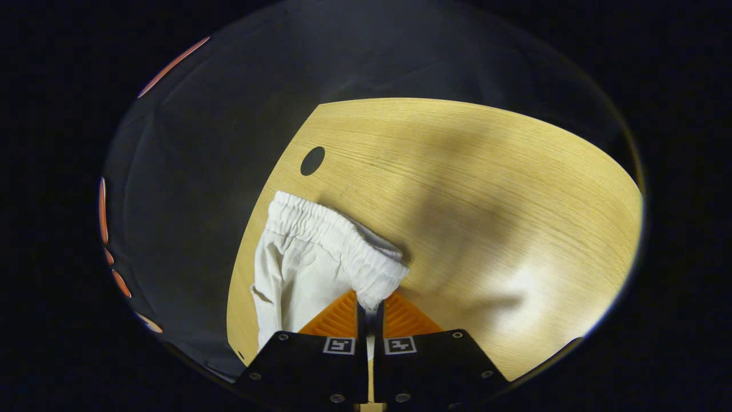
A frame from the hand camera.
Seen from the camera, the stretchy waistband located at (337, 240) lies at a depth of 6.2in.
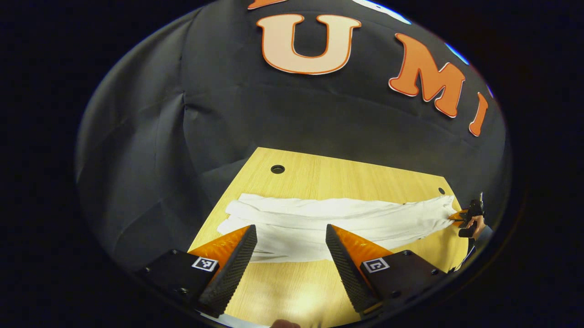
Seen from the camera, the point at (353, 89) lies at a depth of 14.7in.
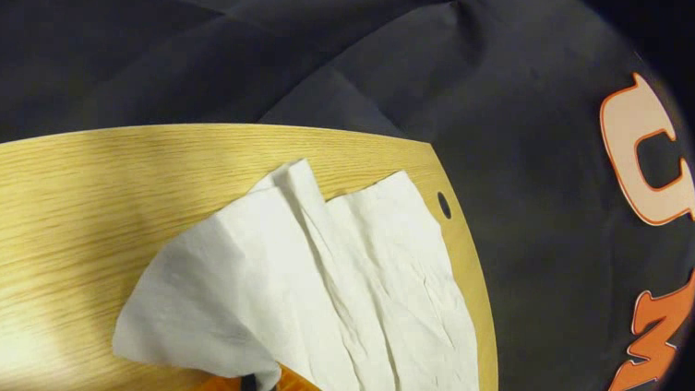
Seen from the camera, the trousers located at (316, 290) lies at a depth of 8.0in.
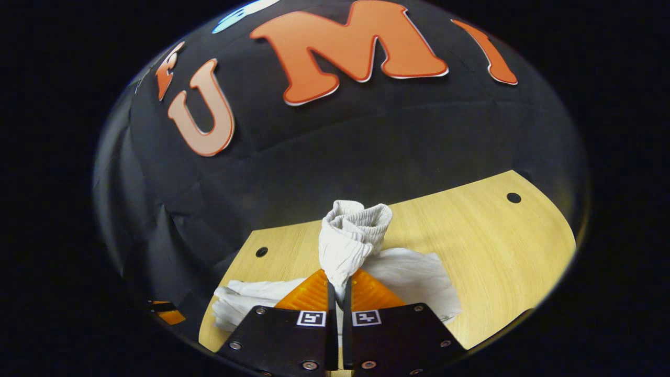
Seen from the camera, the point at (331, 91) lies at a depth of 11.2in.
